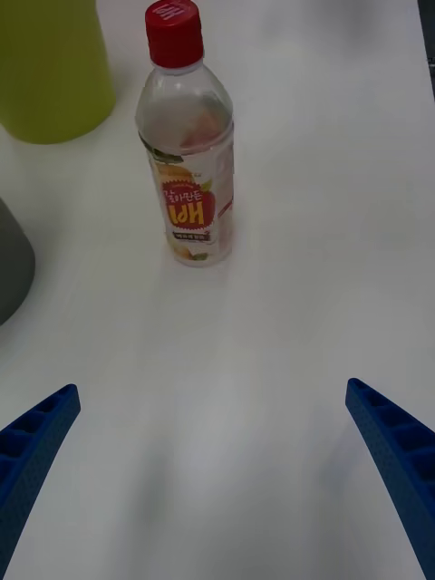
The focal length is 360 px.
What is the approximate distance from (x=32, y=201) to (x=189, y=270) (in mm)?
211

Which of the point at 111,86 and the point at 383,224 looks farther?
the point at 111,86

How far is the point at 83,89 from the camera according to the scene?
41.8 cm

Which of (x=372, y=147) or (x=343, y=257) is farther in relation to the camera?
(x=372, y=147)

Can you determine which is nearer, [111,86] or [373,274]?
[373,274]

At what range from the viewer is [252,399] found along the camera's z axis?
0.966 feet

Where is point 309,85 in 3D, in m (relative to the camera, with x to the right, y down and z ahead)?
(0.127, -0.282, 0.482)

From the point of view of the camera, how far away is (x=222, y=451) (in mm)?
277

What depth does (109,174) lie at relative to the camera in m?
0.422

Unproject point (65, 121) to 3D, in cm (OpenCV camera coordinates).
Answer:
(-18.4, -20.8, 43.2)

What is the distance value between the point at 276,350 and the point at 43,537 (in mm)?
227

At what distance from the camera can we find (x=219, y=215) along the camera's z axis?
301mm

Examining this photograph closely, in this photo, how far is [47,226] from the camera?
1.282 ft

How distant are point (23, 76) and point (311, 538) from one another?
1.647 ft

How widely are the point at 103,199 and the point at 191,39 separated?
0.243 meters

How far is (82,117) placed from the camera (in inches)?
17.33

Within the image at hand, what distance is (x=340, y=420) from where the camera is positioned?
283 millimetres

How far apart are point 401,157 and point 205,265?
0.269 meters

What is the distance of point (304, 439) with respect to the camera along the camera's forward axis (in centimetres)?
27.8

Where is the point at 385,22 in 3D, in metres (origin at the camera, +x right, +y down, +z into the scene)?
(0.262, -0.417, 0.546)

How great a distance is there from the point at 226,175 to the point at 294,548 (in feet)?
0.898

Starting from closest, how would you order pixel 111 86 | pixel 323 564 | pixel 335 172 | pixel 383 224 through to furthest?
pixel 323 564, pixel 383 224, pixel 335 172, pixel 111 86

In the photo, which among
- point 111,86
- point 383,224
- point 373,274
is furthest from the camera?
point 111,86
